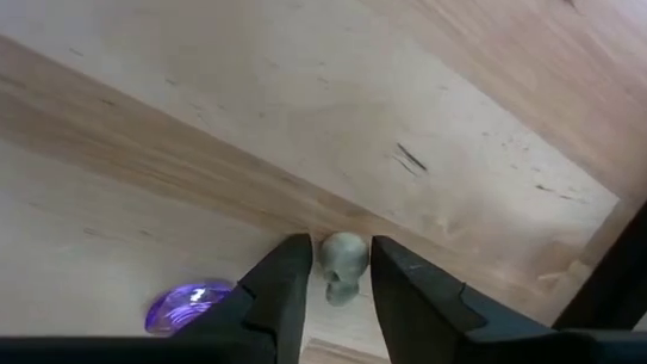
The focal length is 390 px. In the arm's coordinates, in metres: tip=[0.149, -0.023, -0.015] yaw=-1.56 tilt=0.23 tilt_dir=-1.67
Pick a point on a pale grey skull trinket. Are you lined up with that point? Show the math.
Pale grey skull trinket: pixel (343, 261)
Where the gripper would land: (347, 257)
Error right in the image ≈ -0.002 m
Error up in the image ≈ 0.000 m
Image right, in the arm's axes = (cos(yaw), sin(yaw)) = (cos(-1.56), sin(-1.56)) = (0.011, -1.000)
Image up, in the arm's axes = (-sin(yaw), cos(yaw)) = (1.000, 0.011)
Move = error right × image right + error up × image up = -0.002 × (0.011, -1.000) + 0.000 × (1.000, 0.011) = (0.000, 0.002) m
New position = tip + move = (0.149, -0.023) + (0.000, 0.002) = (0.149, -0.021) m
Distance to move = √(0.000² + 0.002²) = 0.002 m
Lined up (within 0.02 m)? 0.002 < 0.02, so yes
